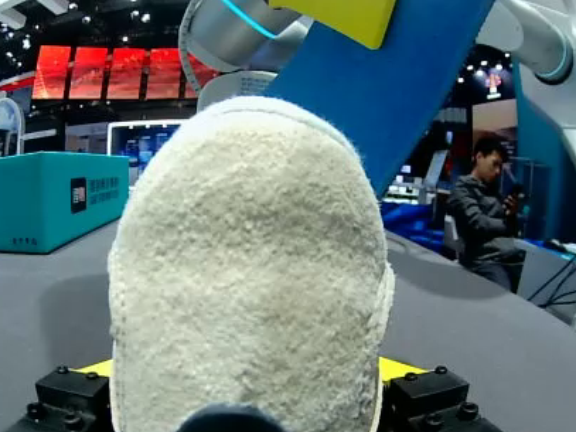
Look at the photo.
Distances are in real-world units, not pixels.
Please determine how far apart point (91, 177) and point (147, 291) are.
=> Measured in 3D, the distance from point (91, 177) to point (147, 291) is 51.1 cm.
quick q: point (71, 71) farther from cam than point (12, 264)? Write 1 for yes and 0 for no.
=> 1
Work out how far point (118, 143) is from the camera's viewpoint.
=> Looking through the camera, point (118, 143) is about 500.6 cm away.
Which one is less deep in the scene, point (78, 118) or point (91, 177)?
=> Comparing point (78, 118) and point (91, 177), the smaller distance from the camera belongs to point (91, 177).
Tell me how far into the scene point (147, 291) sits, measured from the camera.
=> The scene depth at point (147, 291) is 4.9 cm.
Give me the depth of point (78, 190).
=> The camera sees point (78, 190) at a depth of 39.6 cm.
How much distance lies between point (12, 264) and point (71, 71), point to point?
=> The direct distance between point (12, 264) and point (71, 71) works out to 647.2 cm.
